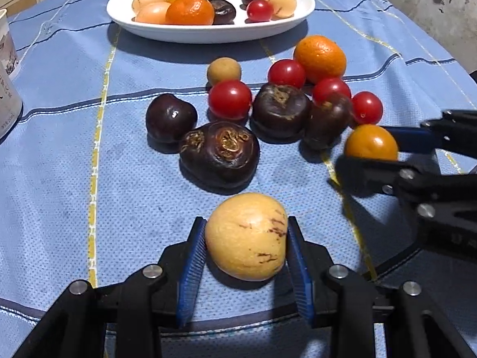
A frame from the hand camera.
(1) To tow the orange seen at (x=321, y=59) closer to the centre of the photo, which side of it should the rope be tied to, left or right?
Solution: left
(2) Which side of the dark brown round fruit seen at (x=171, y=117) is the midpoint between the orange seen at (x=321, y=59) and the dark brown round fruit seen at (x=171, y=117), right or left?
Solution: right
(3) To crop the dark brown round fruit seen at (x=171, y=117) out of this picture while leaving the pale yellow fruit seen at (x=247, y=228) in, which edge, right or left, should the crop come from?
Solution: left
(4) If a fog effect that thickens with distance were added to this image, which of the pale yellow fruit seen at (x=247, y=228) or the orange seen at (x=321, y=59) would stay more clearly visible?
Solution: the pale yellow fruit
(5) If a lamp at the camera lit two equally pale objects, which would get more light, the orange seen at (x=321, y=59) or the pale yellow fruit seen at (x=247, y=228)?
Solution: the pale yellow fruit
